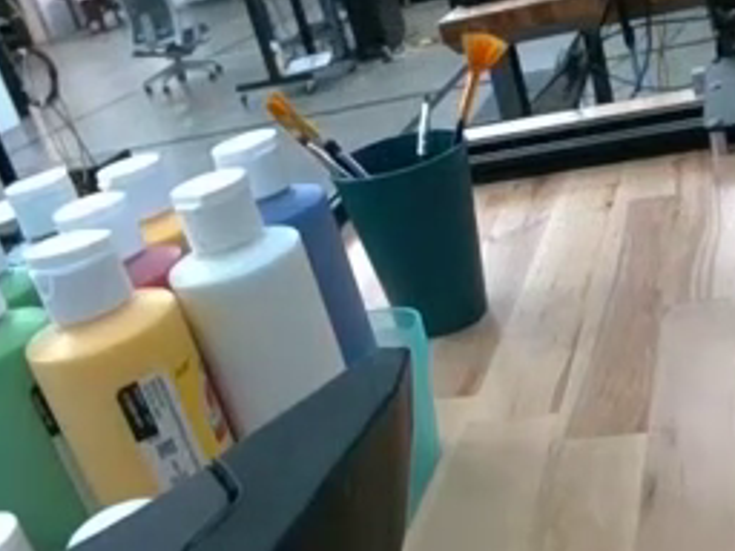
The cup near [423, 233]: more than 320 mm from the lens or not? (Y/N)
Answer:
Y
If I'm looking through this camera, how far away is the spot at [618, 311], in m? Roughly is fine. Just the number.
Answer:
0.45
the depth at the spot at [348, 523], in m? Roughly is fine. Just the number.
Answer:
0.08
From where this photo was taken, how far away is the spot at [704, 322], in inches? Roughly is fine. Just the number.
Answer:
16
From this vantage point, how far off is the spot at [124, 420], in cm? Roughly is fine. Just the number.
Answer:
29
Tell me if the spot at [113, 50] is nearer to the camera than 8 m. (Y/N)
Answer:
Y
